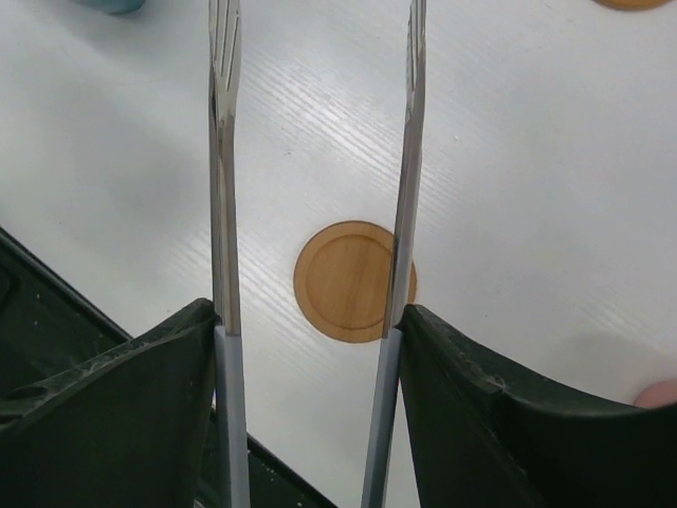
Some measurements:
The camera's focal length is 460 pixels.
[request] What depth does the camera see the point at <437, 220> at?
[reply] 33.3 centimetres.
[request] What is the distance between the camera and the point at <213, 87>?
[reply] 34.1 centimetres.
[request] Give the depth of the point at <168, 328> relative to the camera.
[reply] 11.1 centimetres.
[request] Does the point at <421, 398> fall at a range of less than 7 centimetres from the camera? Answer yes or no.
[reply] No.
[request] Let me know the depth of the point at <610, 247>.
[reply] 32.3 centimetres.
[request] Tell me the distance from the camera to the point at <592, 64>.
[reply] 31.6 centimetres.
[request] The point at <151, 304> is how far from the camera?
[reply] 35.9 centimetres.
